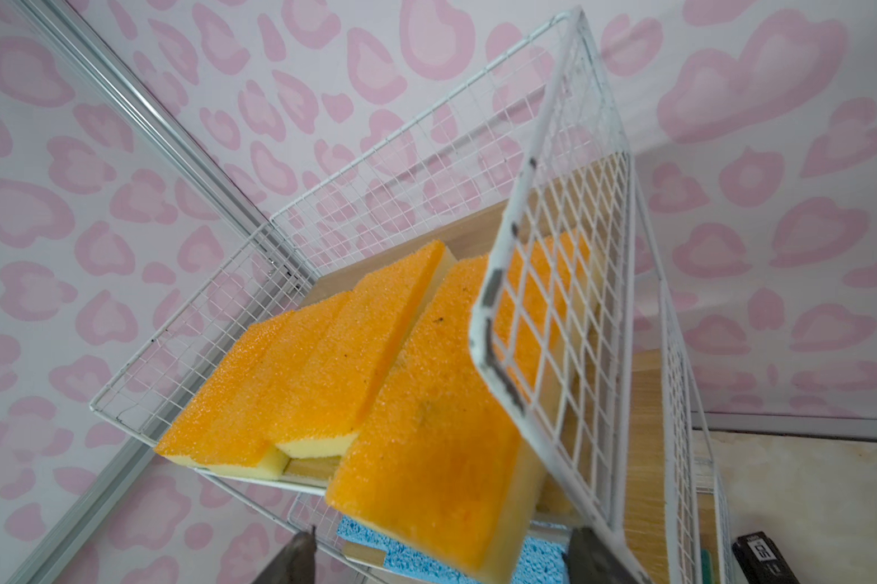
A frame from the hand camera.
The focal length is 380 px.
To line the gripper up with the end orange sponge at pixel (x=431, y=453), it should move two millimetres to the left and ten millimetres up.
